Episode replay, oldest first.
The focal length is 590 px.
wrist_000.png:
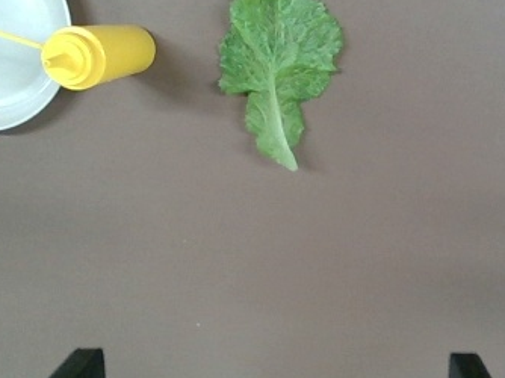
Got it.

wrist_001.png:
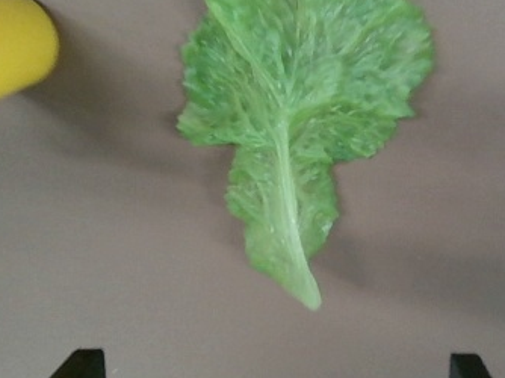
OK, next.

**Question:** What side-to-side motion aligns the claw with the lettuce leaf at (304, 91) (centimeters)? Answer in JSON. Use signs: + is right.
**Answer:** {"right_cm": 0.4}

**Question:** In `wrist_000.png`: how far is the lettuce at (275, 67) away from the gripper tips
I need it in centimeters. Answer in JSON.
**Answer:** {"result_cm": 42.2}

